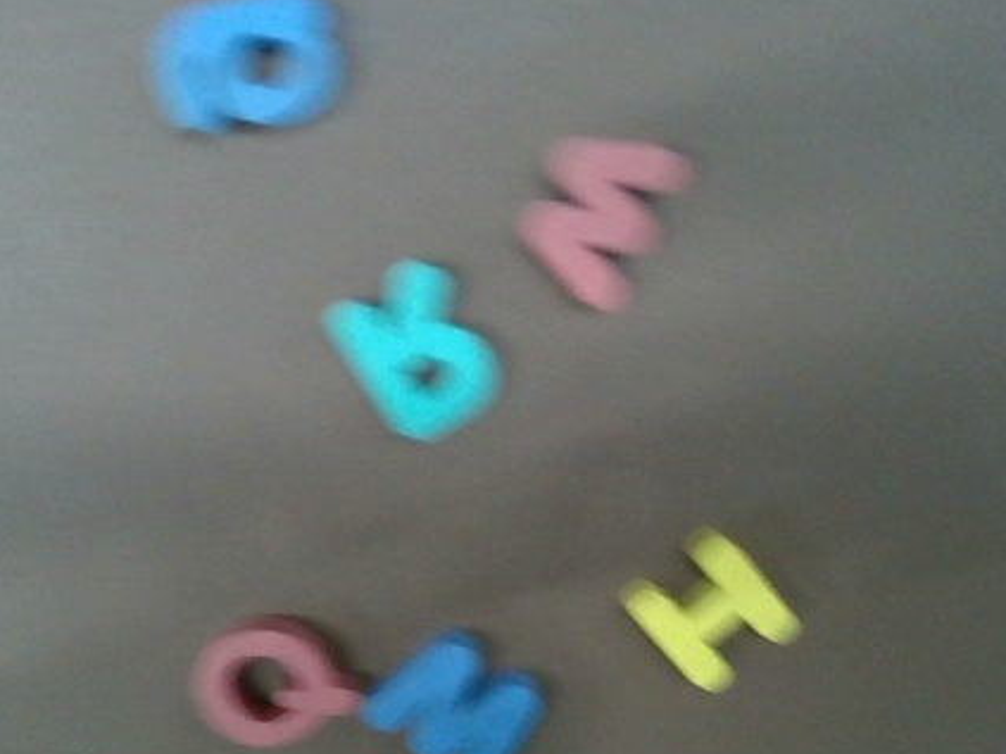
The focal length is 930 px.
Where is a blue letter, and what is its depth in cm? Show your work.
Location: (472, 719)
Endpoints: (403, 669), (522, 748)
Span in the image = √((522 − 403)² + (748 − 669)²) = 143 px
Actual span ≈ 3.7 cm
Depth = focal length × actual span ÷ span in the image = 930 × 3.7 ÷ 143 = 24.1 cm
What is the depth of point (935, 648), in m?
0.237
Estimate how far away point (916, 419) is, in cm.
21.9
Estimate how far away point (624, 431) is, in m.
0.218
